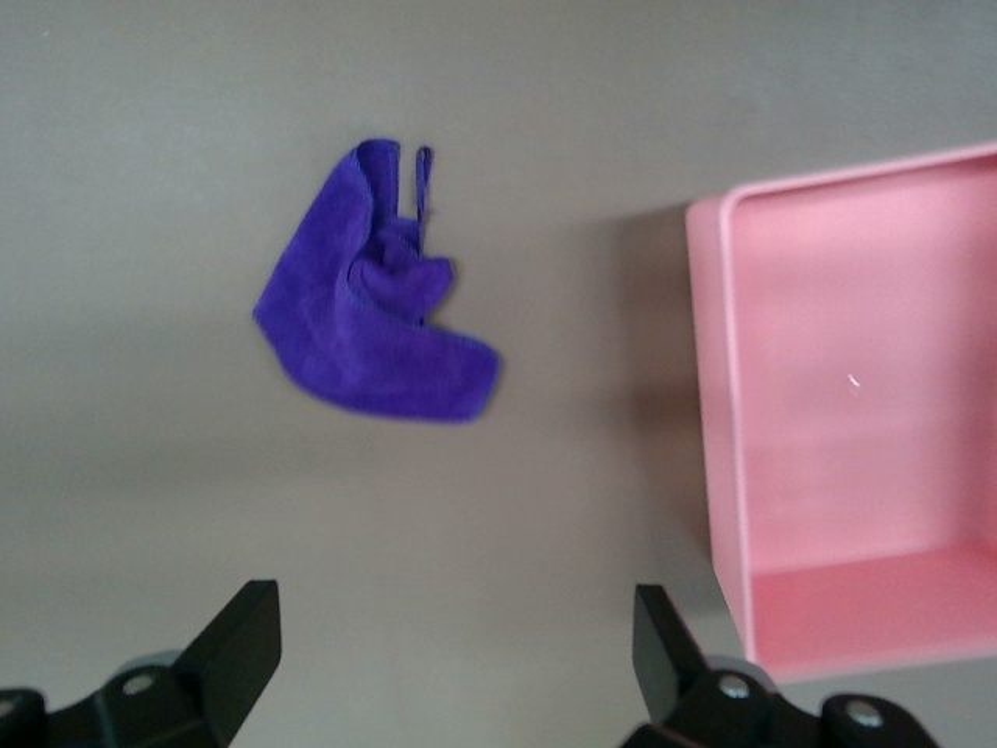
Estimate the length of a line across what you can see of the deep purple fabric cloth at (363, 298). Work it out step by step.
Physical size ≈ 17.0 cm
Edge pixels: (325, 181), (403, 418)
Size in pixels = √((403 - 325)² + (418 - 181)²) = 250 px
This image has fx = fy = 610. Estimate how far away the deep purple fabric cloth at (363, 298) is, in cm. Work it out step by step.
Distance = focal length × physical size / size in pixels = 610 × 17.0 / 250 = 41.5 cm
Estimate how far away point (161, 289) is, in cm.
42.4
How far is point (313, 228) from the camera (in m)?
0.405
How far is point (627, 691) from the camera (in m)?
0.527
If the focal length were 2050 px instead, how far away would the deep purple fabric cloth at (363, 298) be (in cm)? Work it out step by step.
Distance = focal length × physical size / size in pixels = 2050 × 17.0 / 250 = 139.4 cm
